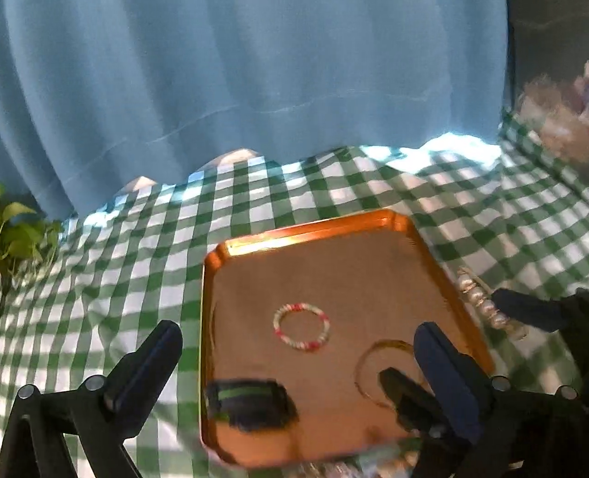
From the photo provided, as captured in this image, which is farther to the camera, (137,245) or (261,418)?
(137,245)

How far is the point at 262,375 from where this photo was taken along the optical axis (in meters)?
0.233

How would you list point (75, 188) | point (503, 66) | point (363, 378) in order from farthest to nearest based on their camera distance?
point (75, 188) → point (503, 66) → point (363, 378)

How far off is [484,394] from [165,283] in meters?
0.343

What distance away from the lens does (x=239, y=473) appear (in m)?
0.164

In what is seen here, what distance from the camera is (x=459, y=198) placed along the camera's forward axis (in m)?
0.361

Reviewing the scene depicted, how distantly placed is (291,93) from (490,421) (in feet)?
1.383

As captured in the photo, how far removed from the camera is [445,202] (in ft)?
1.180

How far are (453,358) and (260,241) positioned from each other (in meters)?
0.288

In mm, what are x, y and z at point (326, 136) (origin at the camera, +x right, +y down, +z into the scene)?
(51, -165, 435)

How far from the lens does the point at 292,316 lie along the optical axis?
273 millimetres

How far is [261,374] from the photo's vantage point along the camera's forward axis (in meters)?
0.234

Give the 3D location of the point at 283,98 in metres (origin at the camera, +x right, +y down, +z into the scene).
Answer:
(-0.016, -0.206, 0.378)

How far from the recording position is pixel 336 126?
0.423 metres

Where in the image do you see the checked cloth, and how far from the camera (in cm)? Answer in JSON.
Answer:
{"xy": [112, 261], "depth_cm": 37.5}

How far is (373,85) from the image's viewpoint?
37.3 cm

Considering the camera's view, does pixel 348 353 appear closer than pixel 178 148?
Yes

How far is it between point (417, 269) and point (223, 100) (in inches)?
15.73
